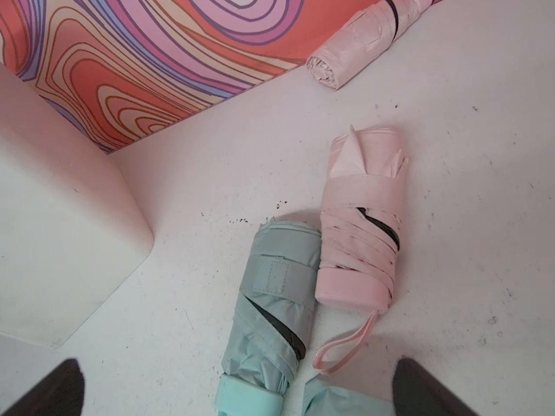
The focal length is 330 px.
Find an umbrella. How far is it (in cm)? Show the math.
Pixel: (274, 309)
Edge pixels: (227, 347), (297, 367)
Span in pixels = √((297 - 227)² + (367 - 347)²) = 73 px
Actual span ≈ 6.1 cm
Depth = focal length × actual span / span in pixels = 330 × 6.1 / 73 = 27.6 cm
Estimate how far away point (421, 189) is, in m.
0.298
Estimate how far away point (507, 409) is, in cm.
19.8
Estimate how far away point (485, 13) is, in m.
0.370
